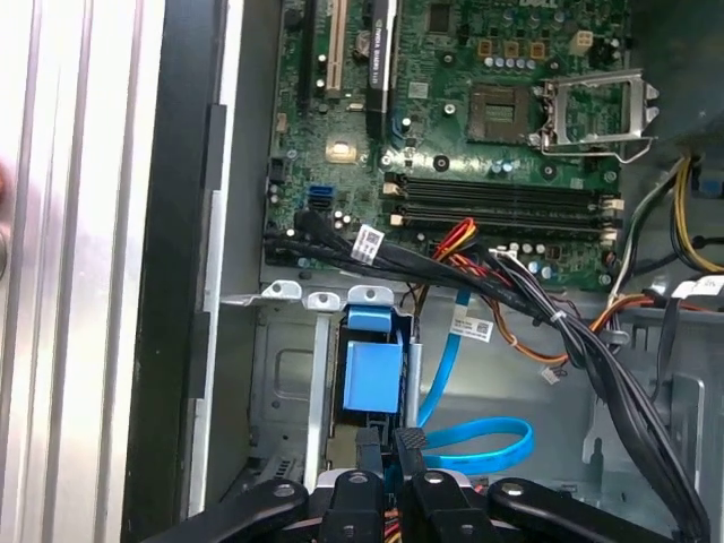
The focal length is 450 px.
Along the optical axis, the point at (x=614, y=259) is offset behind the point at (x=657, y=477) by 106 millimeters.
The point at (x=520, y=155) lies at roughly 316 millimeters from the camera.
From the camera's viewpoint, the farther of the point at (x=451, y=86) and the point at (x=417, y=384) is the point at (x=451, y=86).
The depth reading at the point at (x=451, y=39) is 320 millimeters.
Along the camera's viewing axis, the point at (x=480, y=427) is 219 millimeters out.
